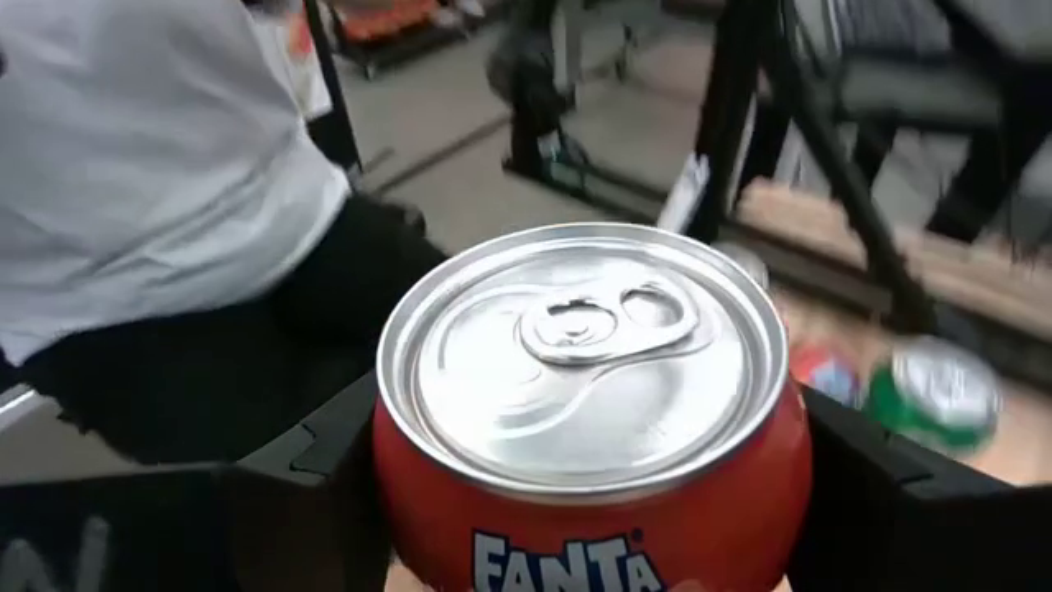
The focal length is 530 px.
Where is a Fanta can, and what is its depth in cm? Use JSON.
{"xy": [585, 395], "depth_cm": 6.9}
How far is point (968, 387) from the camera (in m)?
0.293
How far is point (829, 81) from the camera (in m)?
0.738
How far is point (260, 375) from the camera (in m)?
0.605
